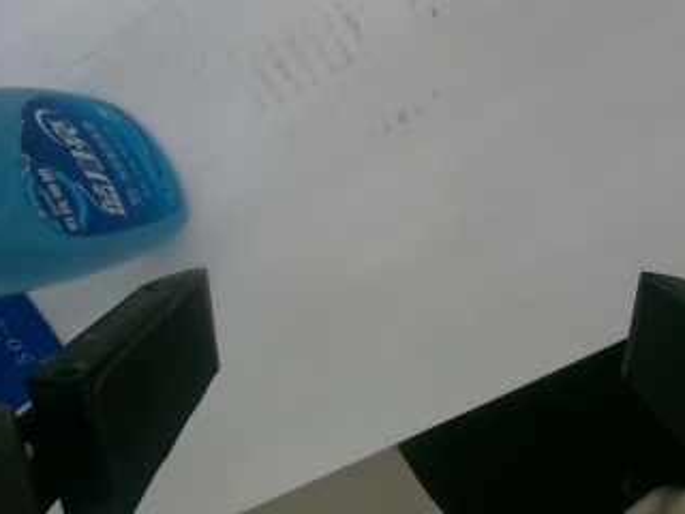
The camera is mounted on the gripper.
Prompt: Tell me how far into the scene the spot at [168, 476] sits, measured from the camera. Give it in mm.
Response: 327

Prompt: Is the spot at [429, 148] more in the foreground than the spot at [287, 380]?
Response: yes

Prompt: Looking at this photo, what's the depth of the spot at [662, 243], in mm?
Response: 256

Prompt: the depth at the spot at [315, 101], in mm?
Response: 265

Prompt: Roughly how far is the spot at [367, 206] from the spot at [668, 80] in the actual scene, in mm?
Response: 179

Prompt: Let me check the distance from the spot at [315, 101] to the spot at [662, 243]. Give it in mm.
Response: 216

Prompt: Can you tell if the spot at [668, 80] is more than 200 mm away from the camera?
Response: yes

